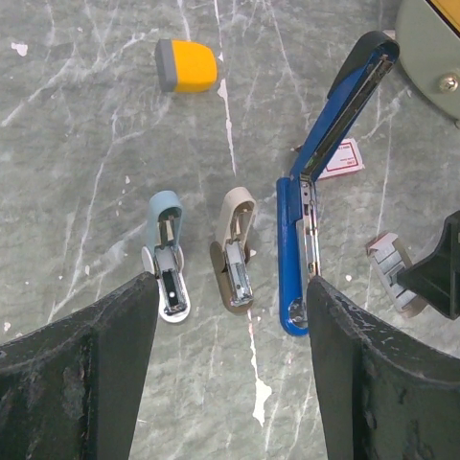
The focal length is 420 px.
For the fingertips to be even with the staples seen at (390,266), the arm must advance 17.4 centimeters.
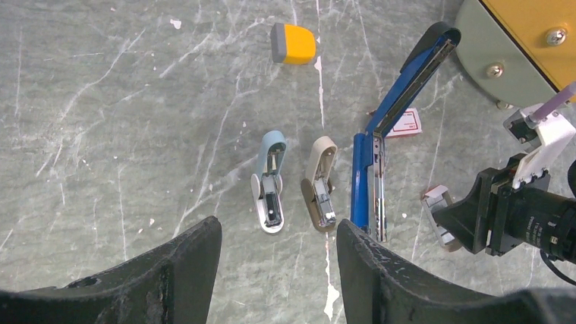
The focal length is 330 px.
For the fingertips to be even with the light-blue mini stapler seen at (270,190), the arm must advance 13.6 centimeters.
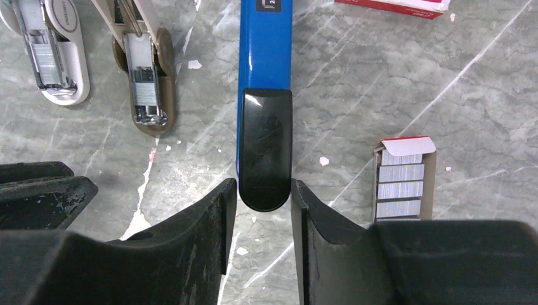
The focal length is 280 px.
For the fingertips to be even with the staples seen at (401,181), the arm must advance 3.2 centimeters.
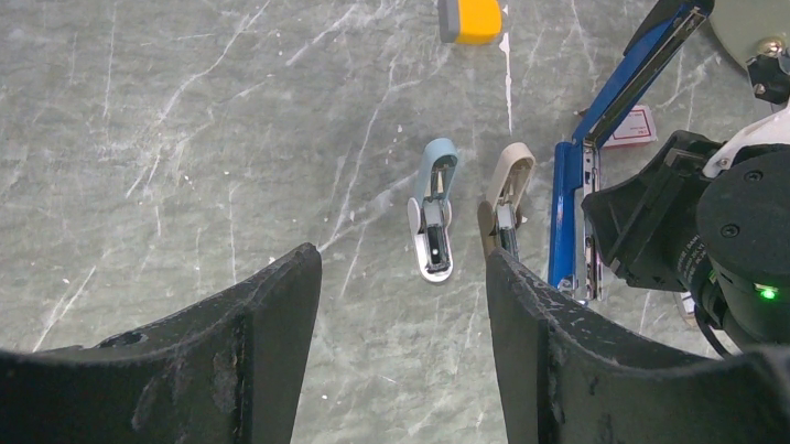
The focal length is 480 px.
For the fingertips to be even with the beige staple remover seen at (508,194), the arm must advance 15.4 centimeters.
